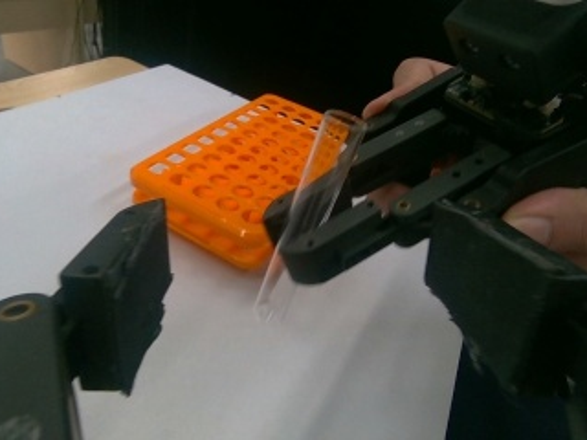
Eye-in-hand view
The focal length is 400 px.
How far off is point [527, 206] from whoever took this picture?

About 145 millimetres from the camera.

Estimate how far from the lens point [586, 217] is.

149 millimetres, roughly.

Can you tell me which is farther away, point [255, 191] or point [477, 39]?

Point [255, 191], by depth.

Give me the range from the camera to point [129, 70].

Maybe 599 millimetres.

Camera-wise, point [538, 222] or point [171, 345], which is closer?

Point [538, 222] is nearer.

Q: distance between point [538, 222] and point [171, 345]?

It comes to 212 millimetres.

